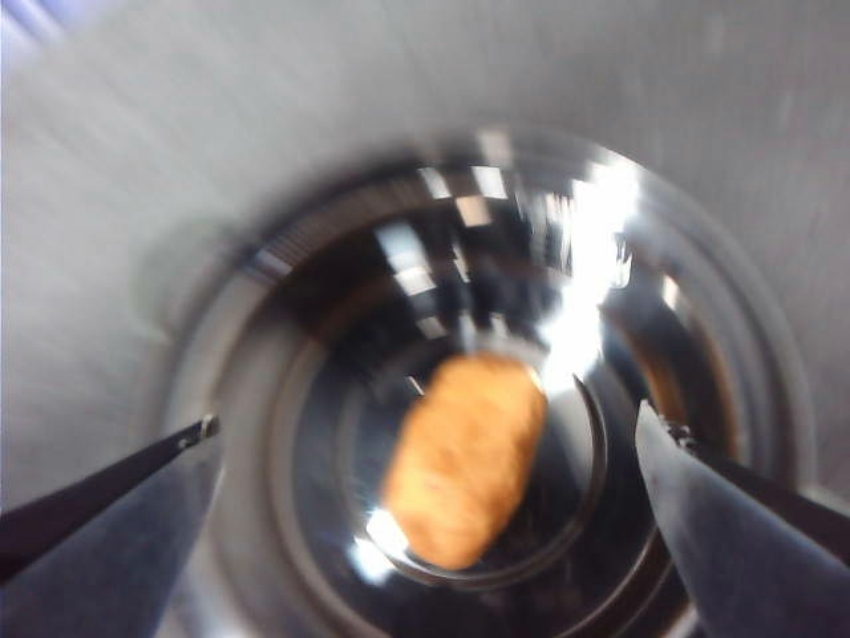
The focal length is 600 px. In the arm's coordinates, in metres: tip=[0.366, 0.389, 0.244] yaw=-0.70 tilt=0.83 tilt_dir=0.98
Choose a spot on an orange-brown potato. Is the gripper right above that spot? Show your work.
Orange-brown potato: at (456, 479)
Going straight down, the gripper lands at: (463, 507)
Error right in the picture: about -0.003 m
Error up in the picture: about 0.010 m
Picture right, in the arm's axes = (cos(yaw), sin(yaw)) = (cos(-0.70), sin(-0.70)) = (0.765, -0.644)
Picture up, in the arm's axes = (-sin(yaw), cos(yaw)) = (0.644, 0.765)
Move = error right * picture right + error up * picture up = -0.003 * (0.765, -0.644) + 0.010 * (0.644, 0.765) = (0.004, 0.010) m
Goal = tip + move = (0.366, 0.389) + (0.004, 0.010) = (0.370, 0.399) m
Length of the move = sqrt(0.004^2 + 0.010^2) = 0.011 m
Lined up (within 0.02 m)? 0.011 < 0.02, so yes
